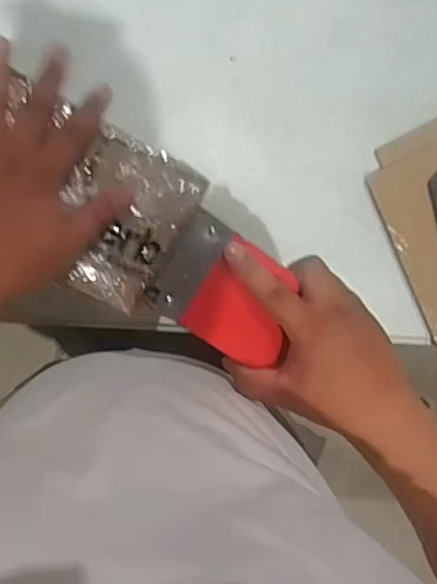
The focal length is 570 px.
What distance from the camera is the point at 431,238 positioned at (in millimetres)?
692

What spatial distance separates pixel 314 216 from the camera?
27.02 inches

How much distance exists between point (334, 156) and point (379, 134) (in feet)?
0.197

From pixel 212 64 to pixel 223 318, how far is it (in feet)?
1.281

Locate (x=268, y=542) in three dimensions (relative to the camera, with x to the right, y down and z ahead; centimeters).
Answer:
(2.2, 11.4, 25.4)

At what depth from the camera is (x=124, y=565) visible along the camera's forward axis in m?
0.221

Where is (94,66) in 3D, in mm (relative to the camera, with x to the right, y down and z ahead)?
(-146, -258, 673)

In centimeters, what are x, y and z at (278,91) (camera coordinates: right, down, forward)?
(6.6, -23.0, 69.0)

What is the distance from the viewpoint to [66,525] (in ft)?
0.768

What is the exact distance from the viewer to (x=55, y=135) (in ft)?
1.296

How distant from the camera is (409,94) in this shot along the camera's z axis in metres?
0.703

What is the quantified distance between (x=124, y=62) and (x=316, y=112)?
0.230m

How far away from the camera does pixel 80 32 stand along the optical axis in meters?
0.670

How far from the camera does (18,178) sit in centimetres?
37.3

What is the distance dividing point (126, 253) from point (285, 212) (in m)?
0.310

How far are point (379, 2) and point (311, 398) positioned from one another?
50.3 centimetres

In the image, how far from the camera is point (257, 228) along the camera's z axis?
68.1cm
